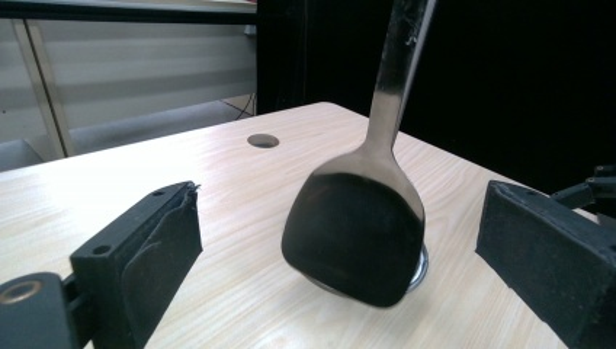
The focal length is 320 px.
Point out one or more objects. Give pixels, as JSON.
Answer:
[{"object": "dark blade", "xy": [355, 240]}]

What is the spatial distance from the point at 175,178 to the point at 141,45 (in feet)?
4.02

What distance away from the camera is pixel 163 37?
4.517 ft

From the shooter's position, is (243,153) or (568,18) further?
(568,18)

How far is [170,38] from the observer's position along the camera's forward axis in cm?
140.3

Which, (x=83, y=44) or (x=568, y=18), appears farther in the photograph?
(x=83, y=44)

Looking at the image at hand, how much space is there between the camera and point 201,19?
105.0 centimetres

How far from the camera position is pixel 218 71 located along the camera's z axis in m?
1.67

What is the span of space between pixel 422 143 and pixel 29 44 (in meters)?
1.29

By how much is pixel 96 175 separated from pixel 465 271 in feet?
1.36

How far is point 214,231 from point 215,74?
1.53 m

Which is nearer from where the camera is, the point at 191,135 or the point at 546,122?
the point at 191,135

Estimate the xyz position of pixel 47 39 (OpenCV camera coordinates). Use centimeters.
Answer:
(-90.1, -46.5, 108.0)

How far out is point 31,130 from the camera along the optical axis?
3.795 ft

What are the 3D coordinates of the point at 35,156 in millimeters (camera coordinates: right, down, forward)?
(-1212, -82, 1389)

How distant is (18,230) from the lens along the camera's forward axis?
0.28 meters

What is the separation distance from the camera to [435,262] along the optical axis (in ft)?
1.04

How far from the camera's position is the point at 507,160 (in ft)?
3.22
